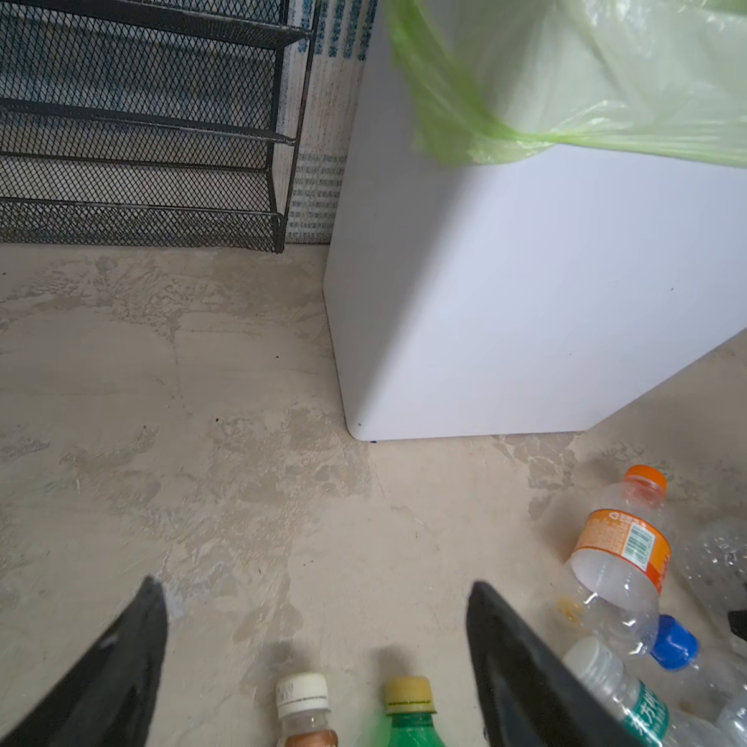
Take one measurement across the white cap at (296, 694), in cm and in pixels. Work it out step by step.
True size: about 3.1 cm
Edges: (276, 698), (326, 689)
Size in the image = sqrt((326 - 276)^2 + (698 - 689)^2) = 51 px
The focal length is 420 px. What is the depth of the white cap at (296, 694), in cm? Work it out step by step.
Distance from the camera = focal length * true size / size in the image = 420 * 3.1 / 51 = 25.5 cm
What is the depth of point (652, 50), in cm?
14.2
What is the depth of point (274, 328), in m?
0.443
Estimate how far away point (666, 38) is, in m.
0.140
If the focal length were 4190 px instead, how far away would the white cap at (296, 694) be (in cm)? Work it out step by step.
Distance from the camera = focal length * true size / size in the image = 4190 * 3.1 / 51 = 254.7 cm
